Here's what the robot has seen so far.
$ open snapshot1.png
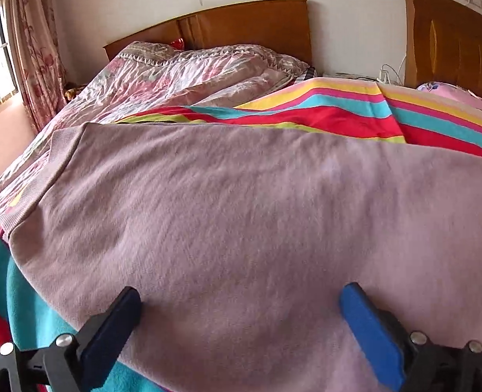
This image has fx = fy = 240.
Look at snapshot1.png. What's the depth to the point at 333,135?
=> 184 millimeters
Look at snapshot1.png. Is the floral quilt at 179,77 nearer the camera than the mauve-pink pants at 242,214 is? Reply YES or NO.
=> NO
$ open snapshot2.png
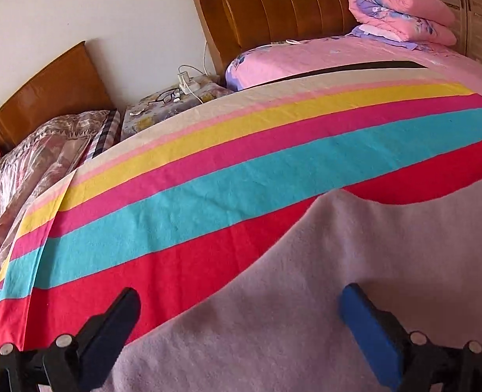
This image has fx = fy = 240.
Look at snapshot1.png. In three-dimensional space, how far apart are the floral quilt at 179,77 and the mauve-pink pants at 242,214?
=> 1223 millimeters
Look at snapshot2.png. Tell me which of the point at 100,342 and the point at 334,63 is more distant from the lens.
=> the point at 334,63
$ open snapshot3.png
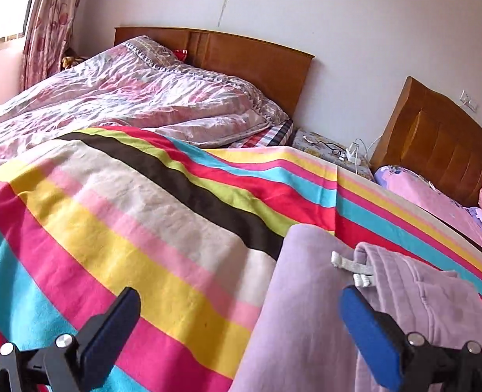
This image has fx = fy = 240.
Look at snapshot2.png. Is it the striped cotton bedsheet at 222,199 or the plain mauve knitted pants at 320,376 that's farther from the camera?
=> the striped cotton bedsheet
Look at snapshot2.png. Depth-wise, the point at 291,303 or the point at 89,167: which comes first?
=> the point at 291,303
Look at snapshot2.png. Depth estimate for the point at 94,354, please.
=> 56 millimeters
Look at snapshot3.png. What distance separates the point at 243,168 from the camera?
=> 470 millimeters
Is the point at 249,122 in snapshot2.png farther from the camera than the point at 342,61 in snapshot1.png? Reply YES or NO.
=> NO
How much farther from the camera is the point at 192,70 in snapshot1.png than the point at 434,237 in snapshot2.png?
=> 1025 millimeters
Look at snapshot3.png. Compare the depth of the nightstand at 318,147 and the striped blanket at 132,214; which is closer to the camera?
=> the striped blanket
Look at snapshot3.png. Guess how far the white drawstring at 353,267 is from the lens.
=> 210 millimeters
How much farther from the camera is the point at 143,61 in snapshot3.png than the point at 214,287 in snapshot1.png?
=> 1133 millimeters
